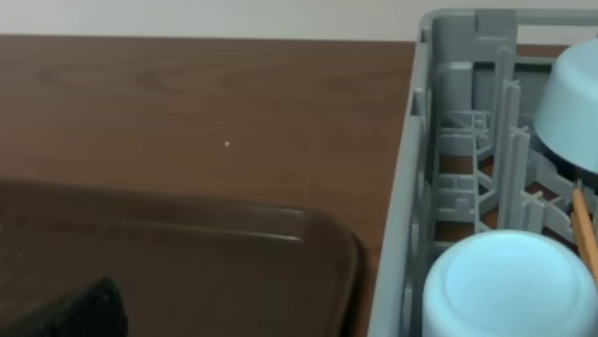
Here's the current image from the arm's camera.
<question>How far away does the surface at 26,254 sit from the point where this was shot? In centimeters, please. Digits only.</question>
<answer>37.7</answer>
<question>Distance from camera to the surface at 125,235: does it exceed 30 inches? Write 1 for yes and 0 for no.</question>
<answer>0</answer>
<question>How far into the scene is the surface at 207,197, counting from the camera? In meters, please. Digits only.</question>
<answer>0.406</answer>
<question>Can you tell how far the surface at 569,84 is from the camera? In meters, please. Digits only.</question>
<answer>0.304</answer>
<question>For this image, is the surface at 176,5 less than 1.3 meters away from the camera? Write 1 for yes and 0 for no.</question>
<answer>1</answer>
